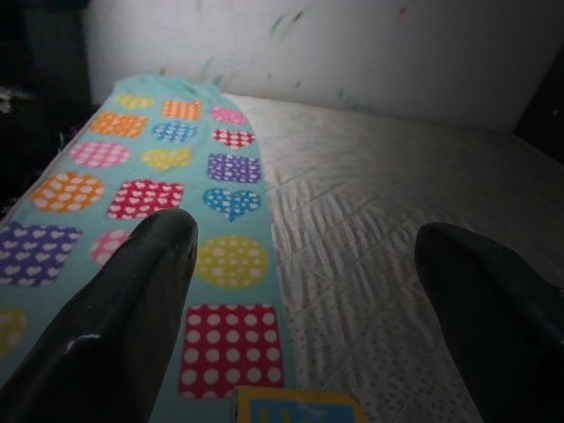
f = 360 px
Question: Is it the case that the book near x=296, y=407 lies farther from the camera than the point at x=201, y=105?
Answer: no

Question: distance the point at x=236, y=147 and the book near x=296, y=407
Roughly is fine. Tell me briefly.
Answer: I get 70 centimetres.

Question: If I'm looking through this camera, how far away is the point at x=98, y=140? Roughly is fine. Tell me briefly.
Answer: Its depth is about 85 centimetres.

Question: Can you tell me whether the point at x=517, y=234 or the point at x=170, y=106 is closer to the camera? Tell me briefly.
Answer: The point at x=517, y=234 is closer to the camera.

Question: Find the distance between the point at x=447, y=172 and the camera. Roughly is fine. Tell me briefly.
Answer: Around 111 centimetres.

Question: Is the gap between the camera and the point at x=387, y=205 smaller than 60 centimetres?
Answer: no

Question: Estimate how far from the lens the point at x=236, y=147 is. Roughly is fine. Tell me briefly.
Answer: Somewhere near 97 centimetres.

